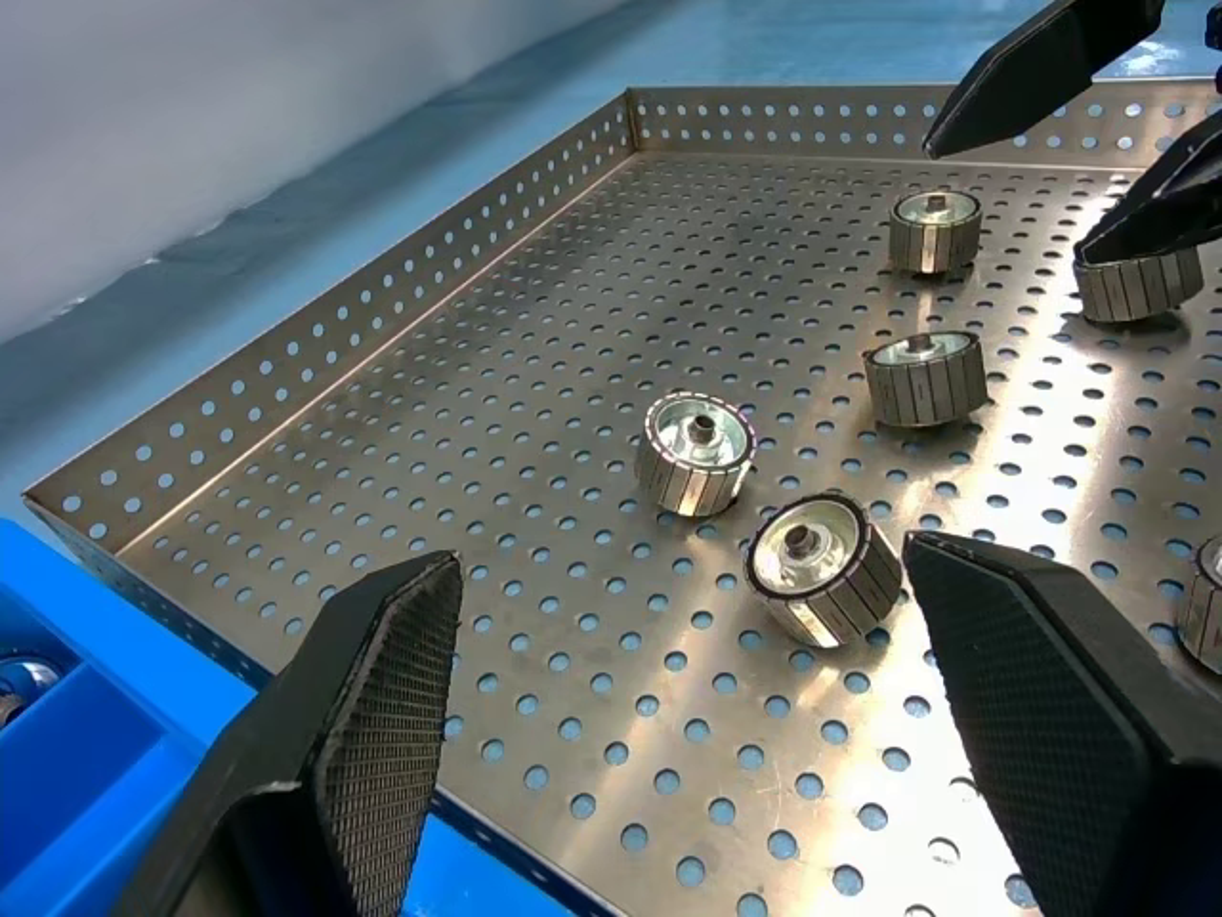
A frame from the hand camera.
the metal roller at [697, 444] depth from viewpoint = 27.4 centimetres
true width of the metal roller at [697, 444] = 4.1 centimetres
